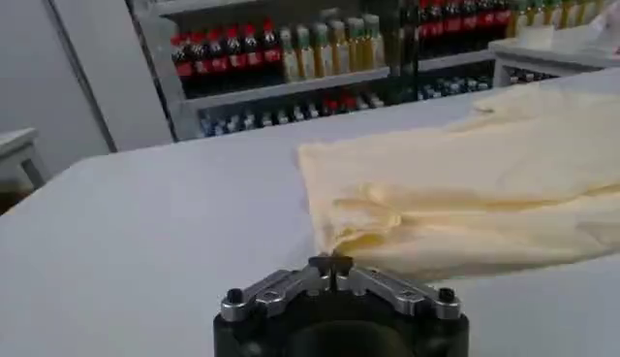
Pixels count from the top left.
The scene depth at the spot at (225, 189) is 17.0 in.
The spot at (204, 65) sits 50.4 in from the camera.
Seen from the camera, of the spot at (121, 128) and the spot at (176, 298) the further one is the spot at (121, 128).
The spot at (99, 134) appears at a camera distance of 77.4 in.
The z-distance from the camera to the spot at (157, 160) is 22.3 in.
